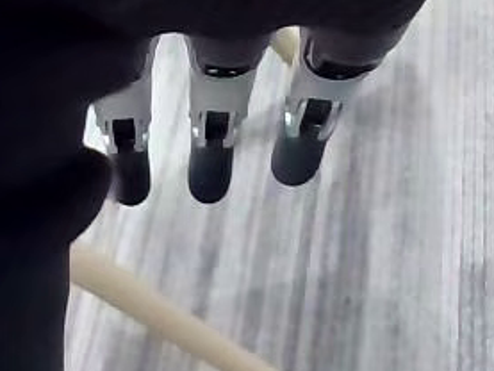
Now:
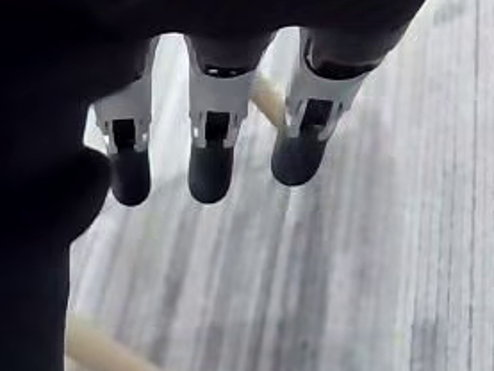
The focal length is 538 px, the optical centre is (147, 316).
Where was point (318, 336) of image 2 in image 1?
[361, 291]
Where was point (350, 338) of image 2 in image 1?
[394, 290]
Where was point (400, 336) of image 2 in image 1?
[447, 283]
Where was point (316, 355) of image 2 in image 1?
[360, 310]
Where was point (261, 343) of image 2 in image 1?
[302, 303]
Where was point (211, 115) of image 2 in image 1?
on the gripper
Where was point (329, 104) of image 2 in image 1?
on the gripper
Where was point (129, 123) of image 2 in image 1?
on the gripper
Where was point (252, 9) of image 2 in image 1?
on the gripper
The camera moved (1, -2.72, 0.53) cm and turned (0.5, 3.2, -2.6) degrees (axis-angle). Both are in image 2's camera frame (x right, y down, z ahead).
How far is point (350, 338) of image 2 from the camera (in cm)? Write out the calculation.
Same point in image 1: (394, 290)
Lens distortion: small
With the camera's turn undone = (394, 290) rotated by (-0.5, -3.2, 2.6) degrees = (359, 306)
Parallax in y = 306 − 338 = -32 px
Pixels from centre = 306 − 316 = -10 px
Depth = (focal length × move down − pixels from centre × move ahead) / parallax = (538 × (-2.72) − (-10) × 0.53) / (-32) = (-1463.36 − (-5.3)) / (-32) = -1458.06 / (-32) = 45.6 cm
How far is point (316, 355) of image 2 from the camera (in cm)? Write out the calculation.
Same point in image 1: (360, 310)
Lens distortion: small
With the camera's turn undone = (360, 310) rotated by (-0.5, -3.2, 2.6) degrees = (326, 324)
Parallax in y = 324 − 355 = -31 px
Pixels from centre = 324 − 316 = 8 px
Depth = (focal length × move down − pixels from centre × move ahead) / parallax = (538 × (-2.72) − 8 × 0.53) / (-31) = (-1463.36 − 4.24) / (-31) = -1467.6 / (-31) = 47.3 cm
